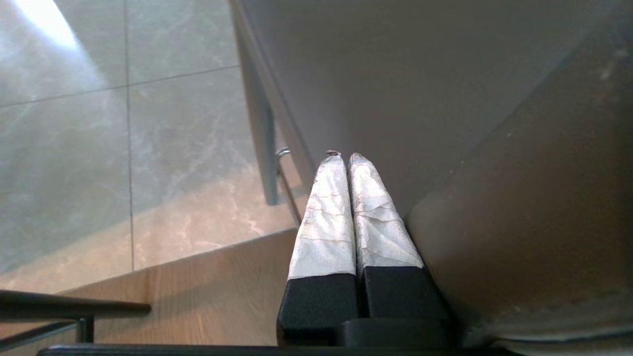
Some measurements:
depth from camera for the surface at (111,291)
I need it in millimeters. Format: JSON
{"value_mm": 693}
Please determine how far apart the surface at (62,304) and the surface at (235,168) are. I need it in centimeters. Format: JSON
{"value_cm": 49.7}
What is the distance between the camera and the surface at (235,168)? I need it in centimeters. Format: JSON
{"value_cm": 86.7}
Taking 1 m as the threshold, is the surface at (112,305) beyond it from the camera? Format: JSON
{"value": false}
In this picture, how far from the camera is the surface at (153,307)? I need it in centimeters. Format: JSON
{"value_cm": 68.2}
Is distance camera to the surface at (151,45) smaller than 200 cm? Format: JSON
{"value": true}
